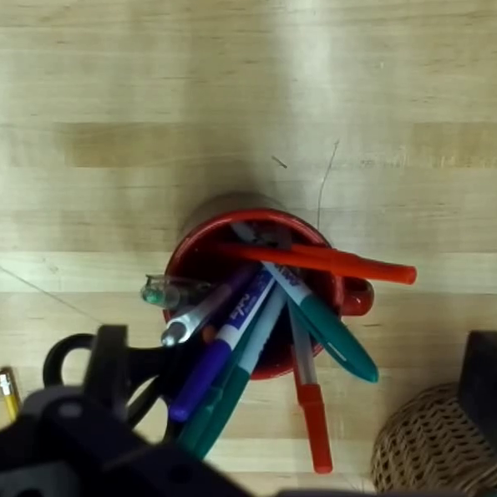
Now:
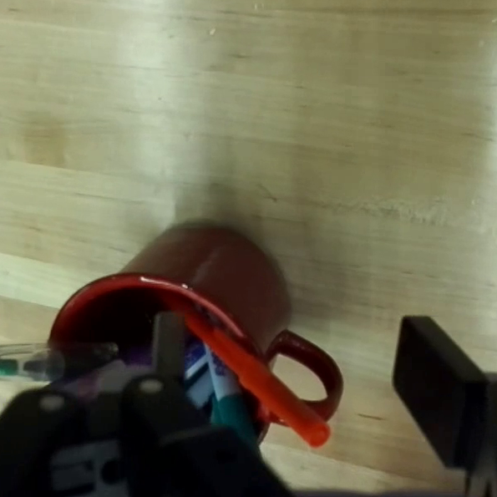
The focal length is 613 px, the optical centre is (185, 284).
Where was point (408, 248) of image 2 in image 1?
[384, 187]
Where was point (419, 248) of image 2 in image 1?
[391, 185]
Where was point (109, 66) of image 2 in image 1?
[147, 79]
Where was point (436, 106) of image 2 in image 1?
[390, 83]
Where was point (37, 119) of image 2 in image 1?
[84, 129]
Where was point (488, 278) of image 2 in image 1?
[438, 199]
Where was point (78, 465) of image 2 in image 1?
on the gripper
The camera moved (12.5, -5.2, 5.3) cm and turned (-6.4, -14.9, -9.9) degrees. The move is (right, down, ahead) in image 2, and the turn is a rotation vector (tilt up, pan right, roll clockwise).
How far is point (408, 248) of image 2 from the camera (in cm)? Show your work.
Match in image 1: (384, 187)
Lens distortion: small
Corrected for the turn = (384, 187) rotated by (6.4, 14.9, 9.9) degrees = (612, 154)
Parallax in x = 612 - 408 = 204 px
Pixels from centre = 612 - 185 = 427 px
Depth = (focal length * move right - pixels from centre * move ahead) / parallax = (613 * 12.5 - 427 * 5.3) / 204 = (7662.5 - 2263.1) / 204 = 5399.4 / 204 = 26.5 cm
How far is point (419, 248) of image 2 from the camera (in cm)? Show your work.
Match in image 1: (391, 185)
Lens distortion: small
Corrected for the turn = (391, 185) rotated by (6.4, 14.9, 9.9) degrees = (621, 153)
Parallax in x = 621 - 419 = 202 px
Pixels from centre = 621 - 185 = 436 px
Depth = (focal length * move right - pixels from centre * move ahead) / parallax = (613 * 12.5 - 436 * 5.3) / 202 = (7662.5 - 2310.8) / 202 = 5351.7 / 202 = 26.5 cm
